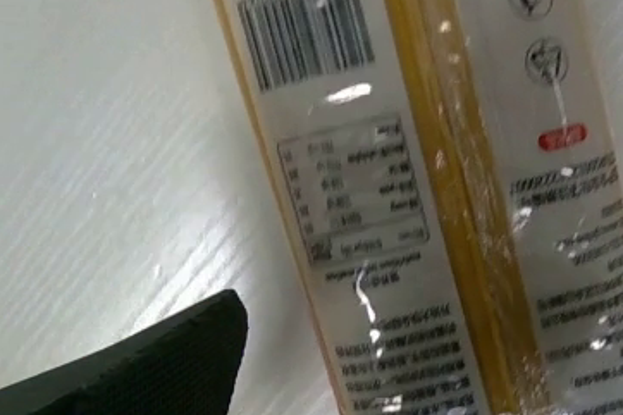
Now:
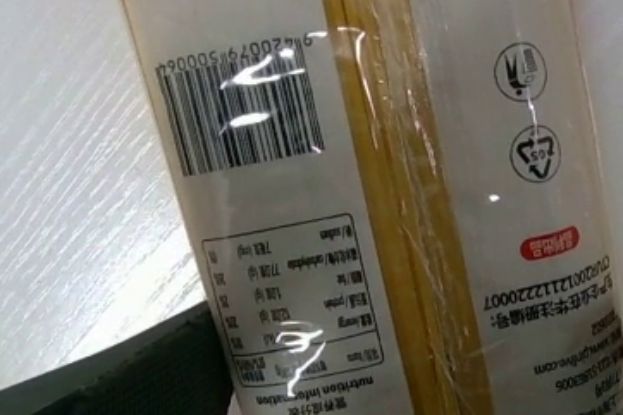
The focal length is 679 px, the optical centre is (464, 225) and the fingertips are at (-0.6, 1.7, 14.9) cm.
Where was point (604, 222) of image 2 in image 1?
[607, 125]
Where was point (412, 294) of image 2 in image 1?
[450, 182]
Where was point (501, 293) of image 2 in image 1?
[524, 180]
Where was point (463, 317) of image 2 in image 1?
[494, 201]
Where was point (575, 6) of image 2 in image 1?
out of view
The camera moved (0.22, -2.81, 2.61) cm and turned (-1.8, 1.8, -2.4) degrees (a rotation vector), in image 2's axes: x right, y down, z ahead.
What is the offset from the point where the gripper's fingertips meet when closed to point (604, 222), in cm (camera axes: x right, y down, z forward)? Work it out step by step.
In image 1: (607, 125)
Lens distortion: small
Without the rotation = (607, 125) rotated by (1.8, -1.8, 2.4) degrees = (590, 109)
Parallax in y = 109 − 222 = -113 px
Pixels from centre = 109 − 225 = -116 px
Depth = (focal length × move down − pixels from centre × move ahead) / parallax = (679 × (-2.81) − (-116) × 2.61) / (-113) = (-1907.99 − (-302.76)) / (-113) = -1605.23 / (-113) = 14.2 cm
Right of the camera = (x − centre x) × depth / focal length = (604 − 464) × 14.2 / 679 = 2.9 cm
Down from the camera = (y − centre y) × depth / focal length = (222 − 225) × 14.2 / 679 = -0.1 cm
Offset = (right, down, depth) − fingertips = (2.9, -0.1, 14.2) − (-0.6, 1.7, 14.9) = (3.5, -1.8, -0.7) cm
Would the fingertips close on that exact spot? maybe
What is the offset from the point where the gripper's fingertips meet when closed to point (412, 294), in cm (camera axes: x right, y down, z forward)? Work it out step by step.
In image 1: (450, 182)
Lens distortion: small
Without the rotation = (450, 182) rotated by (1.8, -1.8, 2.4) degrees = (431, 159)
Parallax in y = 159 − 294 = -135 px
Pixels from centre = 159 − 225 = -66 px
Depth = (focal length × move down − pixels from centre × move ahead) / parallax = (679 × (-2.81) − (-66) × 2.61) / (-135) = (-1907.99 − (-172.26)) / (-135) = -1735.73 / (-135) = 12.9 cm
Right of the camera = (x − centre x) × depth / focal length = (412 − 464) × 12.9 / 679 = -1.0 cm
Down from the camera = (y − centre y) × depth / focal length = (294 − 225) × 12.9 / 679 = 1.3 cm
Offset = (right, down, depth) − fingertips = (-1.0, 1.3, 12.9) − (-0.6, 1.7, 14.9) = (-0.4, -0.4, -2.0) cm
Would the fingertips close on that exact spot? no
